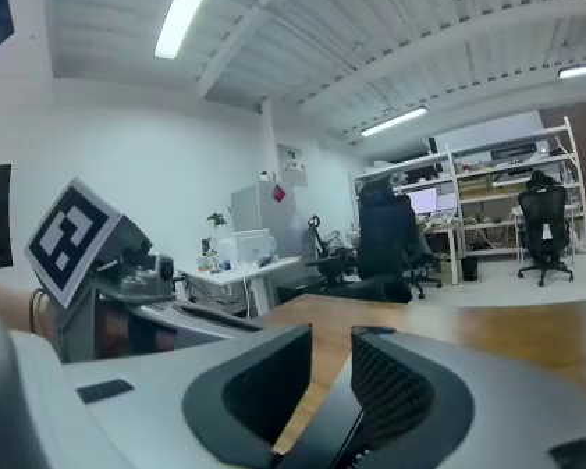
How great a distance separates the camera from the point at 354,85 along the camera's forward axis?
7.654ft

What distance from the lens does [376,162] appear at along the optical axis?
175.76 inches

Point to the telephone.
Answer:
(327, 444)

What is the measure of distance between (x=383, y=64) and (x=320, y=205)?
220.0cm

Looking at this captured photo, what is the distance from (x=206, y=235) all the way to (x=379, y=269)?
74.53 inches

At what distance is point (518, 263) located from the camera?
1856mm

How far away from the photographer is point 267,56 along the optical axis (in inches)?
77.01

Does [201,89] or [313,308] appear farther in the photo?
[201,89]

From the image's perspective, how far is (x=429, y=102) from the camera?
280.7cm

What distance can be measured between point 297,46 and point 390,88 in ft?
5.413

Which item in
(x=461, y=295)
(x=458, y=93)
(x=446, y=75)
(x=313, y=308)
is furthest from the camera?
(x=458, y=93)

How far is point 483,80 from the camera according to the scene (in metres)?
1.965

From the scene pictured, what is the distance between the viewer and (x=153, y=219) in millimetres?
2002

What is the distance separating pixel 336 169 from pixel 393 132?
152.1cm

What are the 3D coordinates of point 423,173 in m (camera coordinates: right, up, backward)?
(3.513, 1.667, -4.842)

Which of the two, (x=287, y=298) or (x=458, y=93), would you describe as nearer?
(x=287, y=298)

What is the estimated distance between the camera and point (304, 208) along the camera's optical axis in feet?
10.003

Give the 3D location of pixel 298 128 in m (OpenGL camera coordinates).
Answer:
(0.050, 1.656, -3.074)
